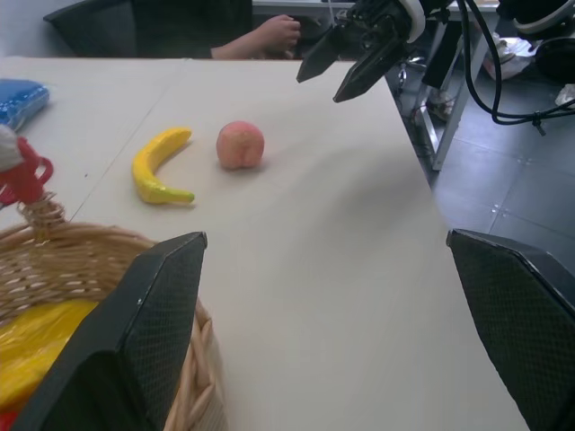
(1) The spot at pixel [352, 209] — depth? Give it in mm.
Solution: 385 mm
(2) Which one is less deep in the scene, the spot at pixel [110, 194] or the spot at pixel [168, 363]?
Solution: The spot at pixel [168, 363]
(3) Does the spot at pixel [386, 118] lie beyond 800 mm of the camera? Yes or no?
Solution: No
(4) checking depth order, the spot at pixel [375, 207] or the spot at pixel [510, 373] nearer the camera?
Solution: The spot at pixel [510, 373]
